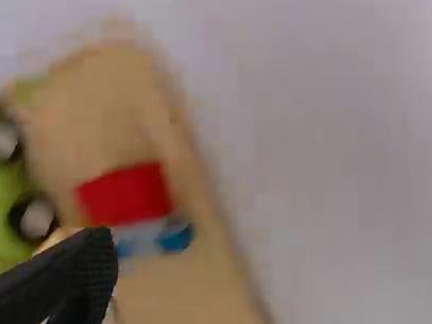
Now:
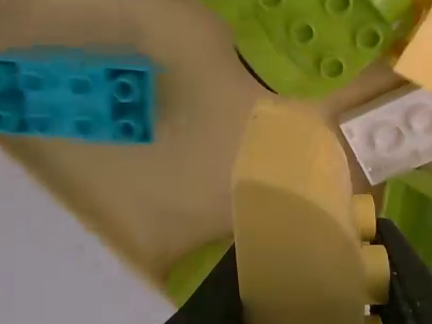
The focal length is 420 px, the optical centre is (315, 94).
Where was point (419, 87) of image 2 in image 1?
hidden
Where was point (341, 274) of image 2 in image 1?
out of view
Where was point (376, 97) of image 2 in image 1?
hidden
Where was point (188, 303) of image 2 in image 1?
on the gripper
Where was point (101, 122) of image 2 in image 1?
out of view
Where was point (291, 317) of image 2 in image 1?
out of view
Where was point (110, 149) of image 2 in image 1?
out of view
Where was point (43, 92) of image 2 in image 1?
out of view
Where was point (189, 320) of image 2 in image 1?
on the gripper
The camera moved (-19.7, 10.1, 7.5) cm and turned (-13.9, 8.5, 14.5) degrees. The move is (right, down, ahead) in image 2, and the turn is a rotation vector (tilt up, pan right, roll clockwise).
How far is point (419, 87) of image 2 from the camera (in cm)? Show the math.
In image 1: hidden, so can't triangulate
Depth ≈ 16.3 cm
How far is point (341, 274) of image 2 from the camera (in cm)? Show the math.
In image 1: out of view, so can't triangulate
Depth ≈ 6.4 cm
